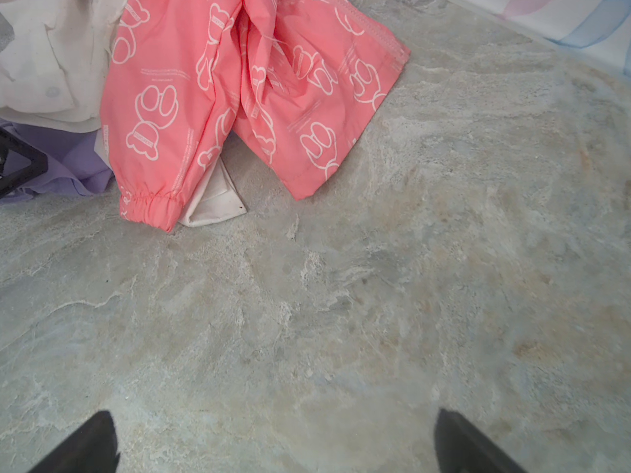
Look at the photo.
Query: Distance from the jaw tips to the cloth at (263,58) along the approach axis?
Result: 249 millimeters
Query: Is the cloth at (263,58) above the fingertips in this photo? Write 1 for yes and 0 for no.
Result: 1
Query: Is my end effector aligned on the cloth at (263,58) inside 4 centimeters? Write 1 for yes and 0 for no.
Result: 0
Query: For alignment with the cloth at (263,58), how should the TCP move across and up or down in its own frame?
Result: 8 millimeters to the left / 86 millimeters up
